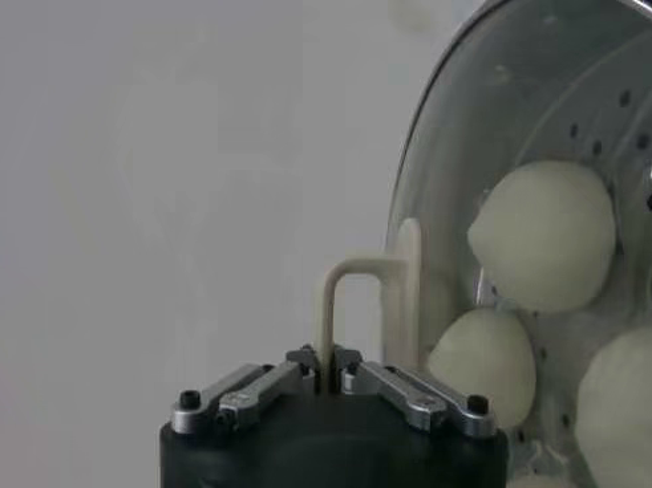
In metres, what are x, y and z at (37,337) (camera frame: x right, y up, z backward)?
(-0.343, -0.111, -0.499)

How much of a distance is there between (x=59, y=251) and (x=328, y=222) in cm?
32.7

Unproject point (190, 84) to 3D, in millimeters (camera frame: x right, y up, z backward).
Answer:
(-167, 197, -529)

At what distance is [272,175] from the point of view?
0.53m

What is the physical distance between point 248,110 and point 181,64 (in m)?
0.10

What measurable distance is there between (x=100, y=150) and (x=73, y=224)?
0.10 m

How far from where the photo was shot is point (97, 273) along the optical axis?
20.07 inches

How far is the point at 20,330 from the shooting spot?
499 mm

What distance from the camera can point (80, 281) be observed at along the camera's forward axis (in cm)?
50.8

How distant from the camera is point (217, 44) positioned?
0.53m

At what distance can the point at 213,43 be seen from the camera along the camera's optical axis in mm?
531

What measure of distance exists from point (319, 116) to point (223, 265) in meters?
0.21

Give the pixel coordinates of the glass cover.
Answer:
(436,159)

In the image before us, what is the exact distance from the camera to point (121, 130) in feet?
1.71

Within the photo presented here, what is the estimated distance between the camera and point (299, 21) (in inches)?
20.92
